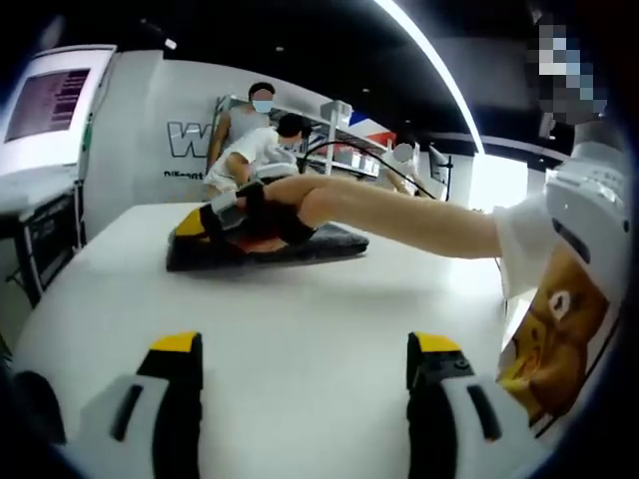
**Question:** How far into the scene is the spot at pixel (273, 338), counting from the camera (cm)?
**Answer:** 16.3 cm

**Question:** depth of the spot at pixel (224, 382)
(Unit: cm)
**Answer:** 10.8 cm

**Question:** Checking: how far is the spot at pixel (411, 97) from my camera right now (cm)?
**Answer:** 339.0 cm

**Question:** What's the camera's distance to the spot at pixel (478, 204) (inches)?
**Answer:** 173.7 in

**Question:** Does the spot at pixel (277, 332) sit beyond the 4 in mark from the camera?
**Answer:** Yes

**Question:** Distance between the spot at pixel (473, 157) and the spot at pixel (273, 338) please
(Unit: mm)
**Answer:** 6733 mm

